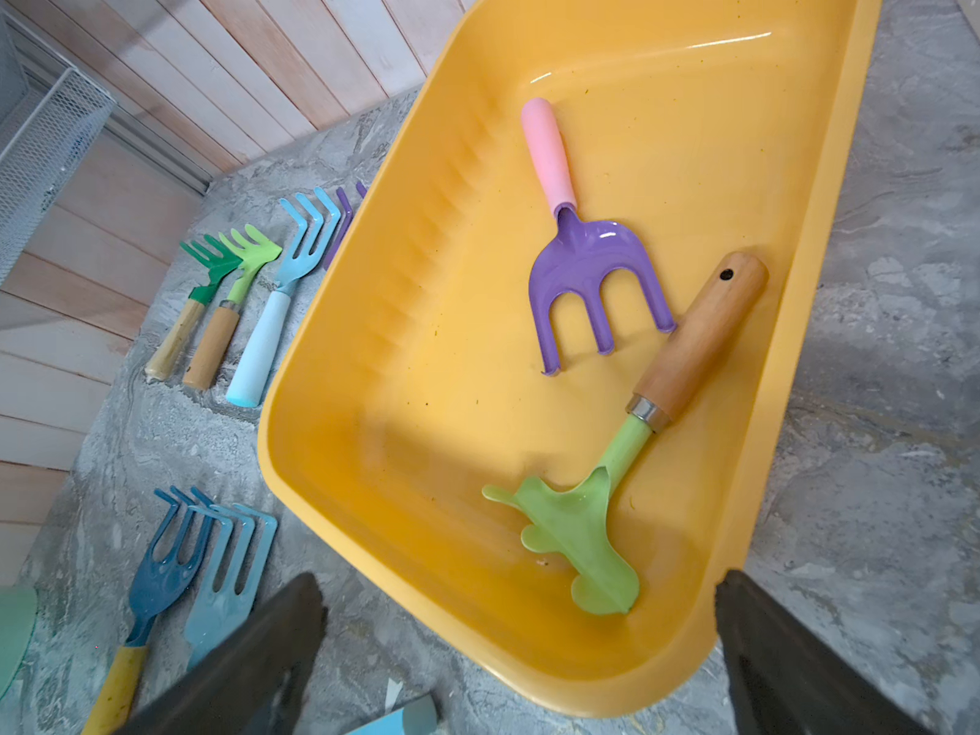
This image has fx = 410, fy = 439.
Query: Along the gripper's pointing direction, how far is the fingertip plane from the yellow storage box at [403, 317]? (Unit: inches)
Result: 7.9 inches.
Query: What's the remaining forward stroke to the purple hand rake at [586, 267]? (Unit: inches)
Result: 6.9 inches.
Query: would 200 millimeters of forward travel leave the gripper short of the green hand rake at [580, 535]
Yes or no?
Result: No.
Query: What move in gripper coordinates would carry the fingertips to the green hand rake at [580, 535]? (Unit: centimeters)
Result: Right by 2.5 centimeters, down by 6.1 centimeters and forward by 7.2 centimeters.
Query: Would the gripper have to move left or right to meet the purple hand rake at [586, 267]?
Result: Right.
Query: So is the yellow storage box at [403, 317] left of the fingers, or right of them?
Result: Left.
